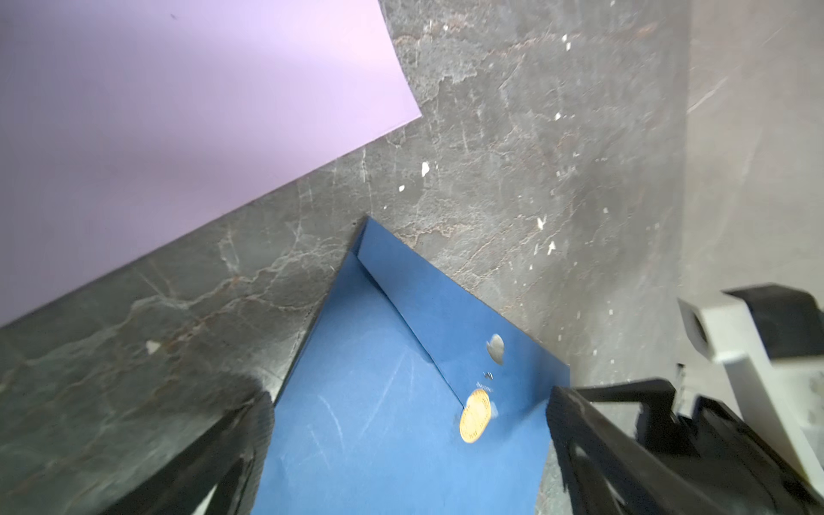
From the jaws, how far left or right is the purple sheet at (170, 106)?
6.4 centimeters left
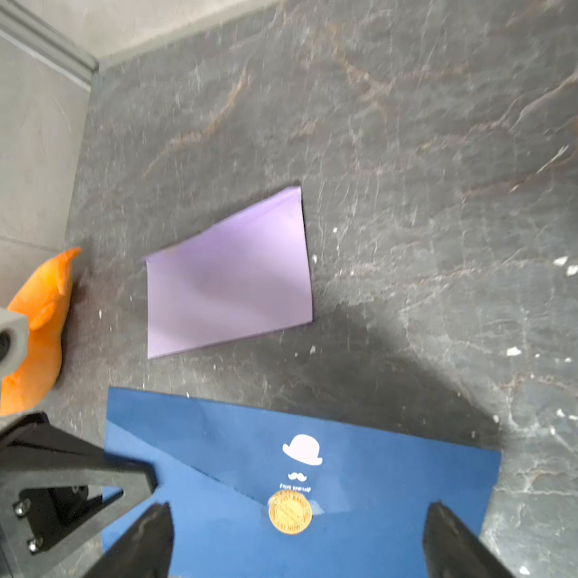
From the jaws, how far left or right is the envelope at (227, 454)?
4.2 centimeters left
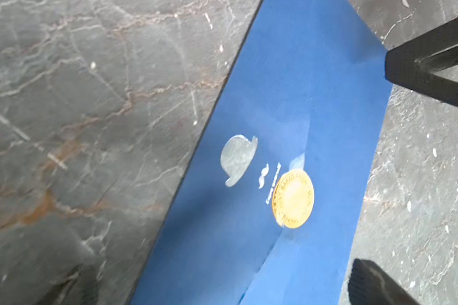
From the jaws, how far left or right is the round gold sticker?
3.4 centimeters right
